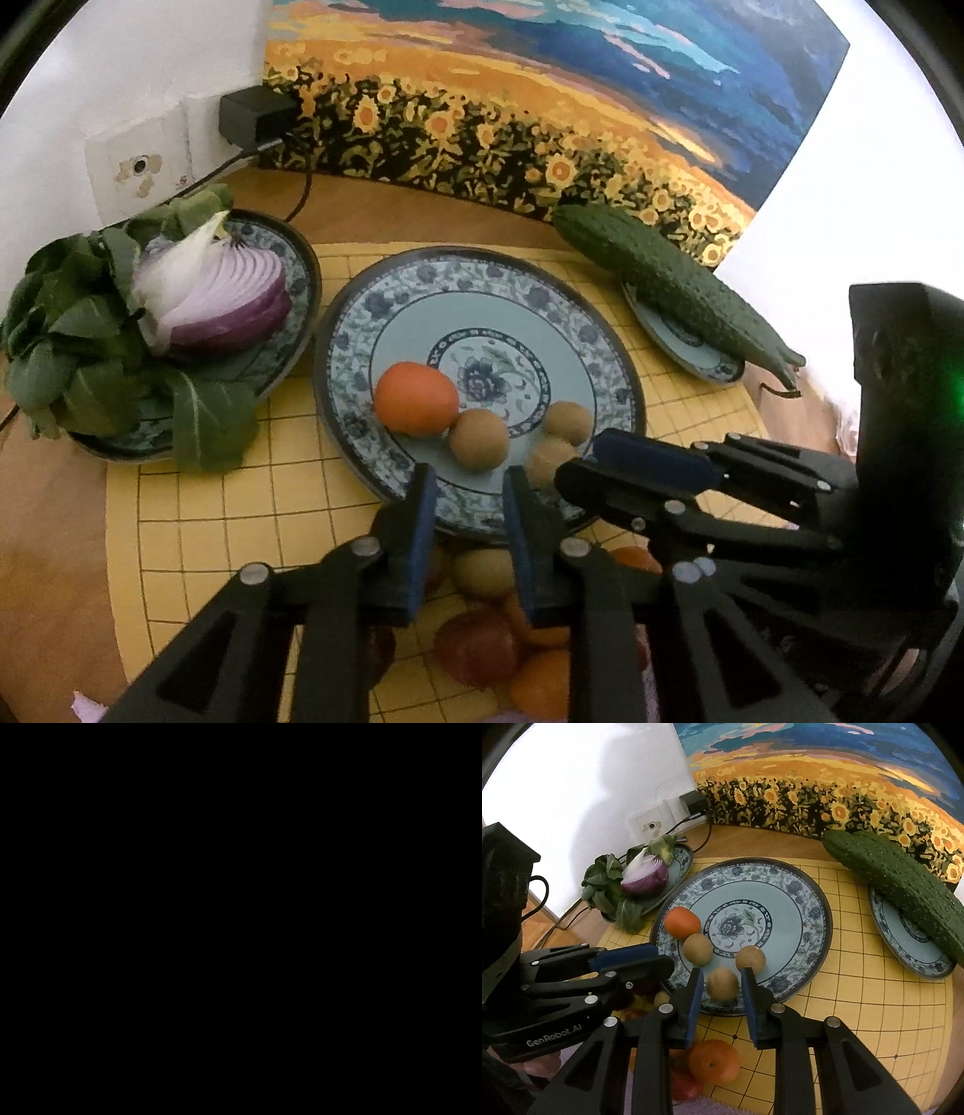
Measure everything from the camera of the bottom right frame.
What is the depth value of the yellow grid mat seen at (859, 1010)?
4 inches
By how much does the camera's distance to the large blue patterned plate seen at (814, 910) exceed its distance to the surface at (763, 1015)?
3 inches
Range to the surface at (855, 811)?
6 inches
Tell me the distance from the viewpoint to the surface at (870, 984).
4 inches
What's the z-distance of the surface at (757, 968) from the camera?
5 inches
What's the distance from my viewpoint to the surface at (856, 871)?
6 inches
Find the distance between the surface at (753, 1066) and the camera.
4 inches
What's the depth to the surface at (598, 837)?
12 inches
